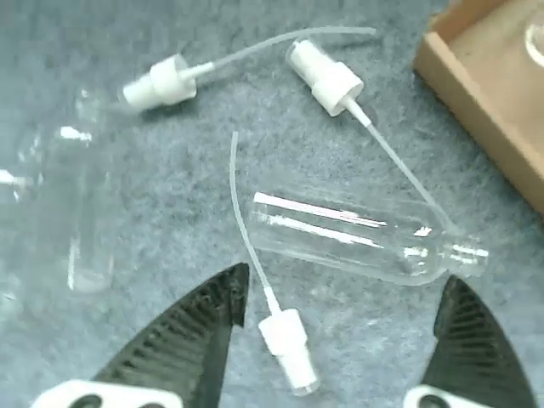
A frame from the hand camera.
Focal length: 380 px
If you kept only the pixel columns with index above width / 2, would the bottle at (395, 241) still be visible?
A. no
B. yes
B

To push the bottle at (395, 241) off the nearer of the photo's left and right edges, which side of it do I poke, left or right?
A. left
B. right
A

